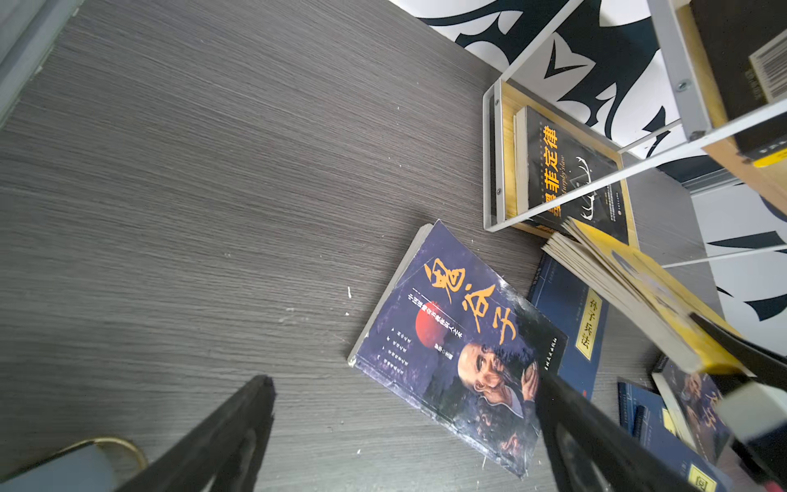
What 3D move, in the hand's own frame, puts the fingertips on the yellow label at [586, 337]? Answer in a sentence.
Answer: The TCP reaches the yellow label at [586, 337] after a tool-frame translation of 9.8 inches right, 7.6 inches down and 8.3 inches forward.
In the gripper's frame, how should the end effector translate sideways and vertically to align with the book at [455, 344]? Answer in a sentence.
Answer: In gripper coordinates, pointing the fingers straight at the book at [455, 344] calls for a shift of 2.1 inches right and 4.8 inches down.
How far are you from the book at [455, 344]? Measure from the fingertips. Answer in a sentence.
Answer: The gap from the gripper tips to the book at [455, 344] is around 7.4 inches.
